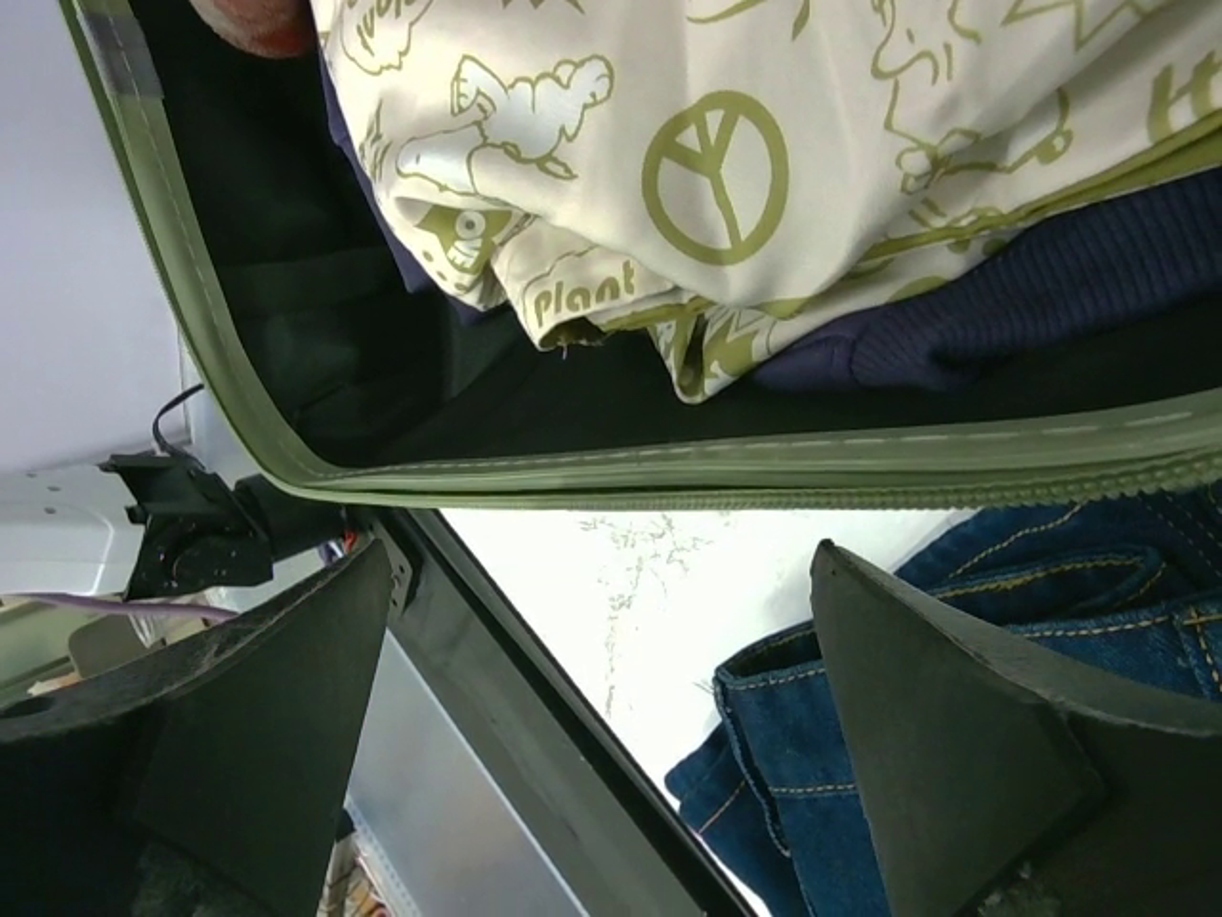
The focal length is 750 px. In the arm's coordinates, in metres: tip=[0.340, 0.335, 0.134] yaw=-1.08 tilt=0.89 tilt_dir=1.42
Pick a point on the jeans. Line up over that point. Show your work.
Jeans: at (1110, 581)
Where the gripper would land: (876, 420)
Gap right in the image ≈ 0.073 m
Gap up in the image ≈ -0.014 m
Image right, in the arm's axes = (cos(yaw), sin(yaw)) = (cos(-1.08), sin(-1.08)) = (0.471, -0.882)
Image up, in the arm's axes = (-sin(yaw), cos(yaw)) = (0.882, 0.471)
Move = gap right × image right + gap up × image up = 0.073 × (0.471, -0.882) + (-0.014) × (0.882, 0.471) = (0.022, -0.071) m
Target = tip + move = (0.340, 0.335) + (0.022, -0.071) = (0.362, 0.264) m
Length of the move = √(0.022² + (-0.071)²) = 0.074 m
Already lined up (within 0.02 m)? 0.074 ≥ 0.02, so no
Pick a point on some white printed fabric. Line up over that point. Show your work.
White printed fabric: at (722, 176)
Where the gripper would land: (876, 420)
Gap right in the image ≈ 0.007 m, ignoring height (the point only appears left of the landing spot because of the viewpoint)
Gap up in the image ≈ 0.072 m
Image right, in the arm's axes = (cos(yaw), sin(yaw)) = (cos(-1.08), sin(-1.08)) = (0.471, -0.882)
Image up, in the arm's axes = (-sin(yaw), cos(yaw)) = (0.882, 0.471)
Move = gap right × image right + gap up × image up = 0.007 × (0.471, -0.882) + 0.072 × (0.882, 0.471) = (0.067, 0.028) m
Target = tip + move = (0.340, 0.335) + (0.067, 0.028) = (0.407, 0.363) m
Length of the move = √(0.067² + 0.028²) = 0.073 m
Already lined up (within 0.02 m)? 0.073 ≥ 0.02, so no
